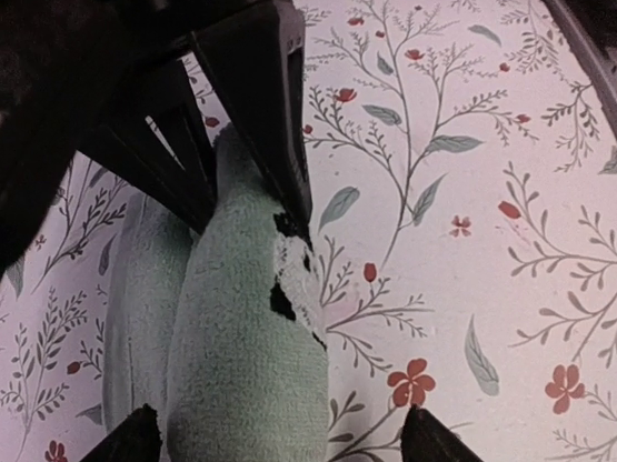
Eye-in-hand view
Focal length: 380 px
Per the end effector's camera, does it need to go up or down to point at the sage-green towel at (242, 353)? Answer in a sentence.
In this camera frame, the fingers aim at the sage-green towel at (242, 353) once they move up.

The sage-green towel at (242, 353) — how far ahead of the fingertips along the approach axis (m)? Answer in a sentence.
Depth-wise, along the approach, the sage-green towel at (242, 353) lies in front of the fingers by 0.009m.

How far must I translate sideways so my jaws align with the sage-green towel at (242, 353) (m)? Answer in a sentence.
Measured sideways from the fingers, the position of the sage-green towel at (242, 353) is 0.010m to the left.

